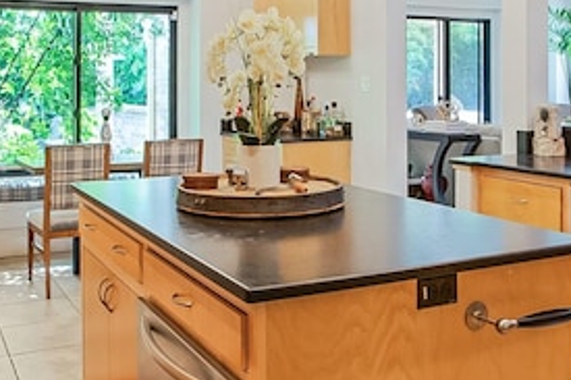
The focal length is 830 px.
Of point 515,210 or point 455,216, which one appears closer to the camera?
point 455,216

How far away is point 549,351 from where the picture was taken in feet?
6.58

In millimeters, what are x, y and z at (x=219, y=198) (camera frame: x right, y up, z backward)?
(-197, -26, -2455)

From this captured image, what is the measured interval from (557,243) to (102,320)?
1663 millimetres

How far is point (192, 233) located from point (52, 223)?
3.45 meters

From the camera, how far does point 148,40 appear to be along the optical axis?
7441 millimetres

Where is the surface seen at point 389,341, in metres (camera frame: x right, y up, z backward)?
(0.22, -0.33, -1.76)

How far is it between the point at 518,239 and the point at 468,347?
1.12ft

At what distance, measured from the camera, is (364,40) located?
6.28 metres

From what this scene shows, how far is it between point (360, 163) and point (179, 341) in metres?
4.58

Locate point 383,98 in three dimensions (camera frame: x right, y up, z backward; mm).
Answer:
(718, 668, -6126)

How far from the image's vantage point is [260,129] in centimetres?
253

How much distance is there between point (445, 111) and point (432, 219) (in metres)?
7.47

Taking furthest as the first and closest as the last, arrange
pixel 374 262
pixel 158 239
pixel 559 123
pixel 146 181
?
1. pixel 559 123
2. pixel 146 181
3. pixel 158 239
4. pixel 374 262

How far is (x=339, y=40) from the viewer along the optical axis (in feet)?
21.0

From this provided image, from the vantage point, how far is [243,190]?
2579 mm

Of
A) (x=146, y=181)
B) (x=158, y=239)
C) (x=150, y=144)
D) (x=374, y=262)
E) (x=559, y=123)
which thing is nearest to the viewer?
(x=374, y=262)

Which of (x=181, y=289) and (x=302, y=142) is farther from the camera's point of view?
(x=302, y=142)

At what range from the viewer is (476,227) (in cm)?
224

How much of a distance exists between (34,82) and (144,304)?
5.20 metres

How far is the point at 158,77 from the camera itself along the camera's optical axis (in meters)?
7.48

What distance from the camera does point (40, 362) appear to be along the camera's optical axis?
4006 millimetres
